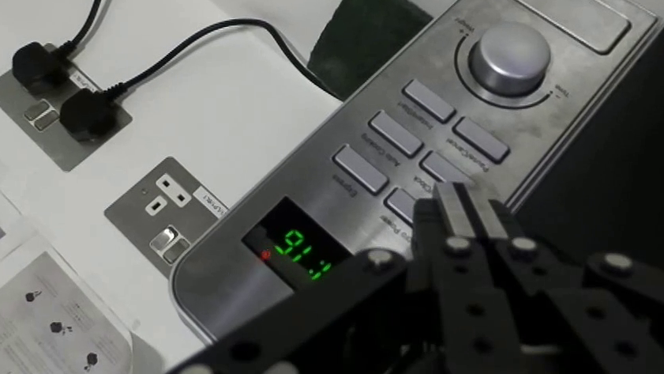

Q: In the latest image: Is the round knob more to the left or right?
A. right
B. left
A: A.
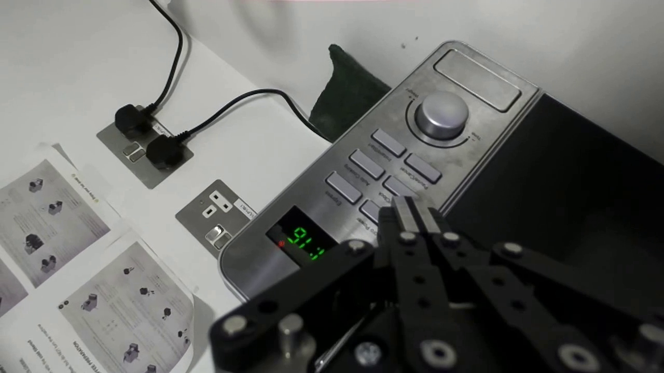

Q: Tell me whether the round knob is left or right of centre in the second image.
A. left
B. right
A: B.
